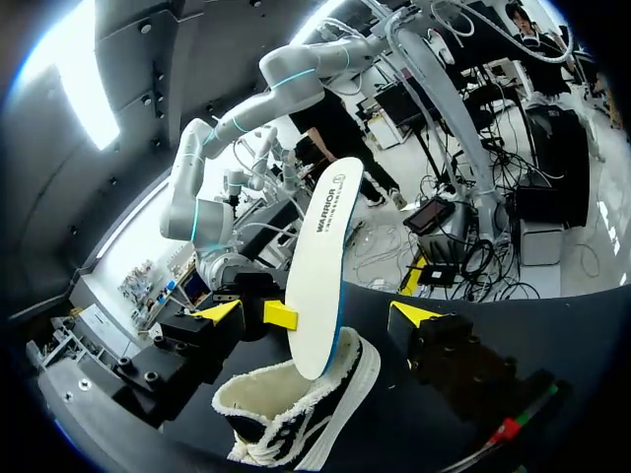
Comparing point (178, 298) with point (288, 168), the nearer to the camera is point (288, 168).
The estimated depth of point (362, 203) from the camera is 8ft.
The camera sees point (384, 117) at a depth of 11ft.
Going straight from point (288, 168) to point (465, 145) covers 5ft.
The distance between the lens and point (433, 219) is 3ft.
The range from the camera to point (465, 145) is 2ft.
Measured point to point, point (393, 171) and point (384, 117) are 5ft apart.
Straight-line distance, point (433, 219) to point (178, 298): 15ft.
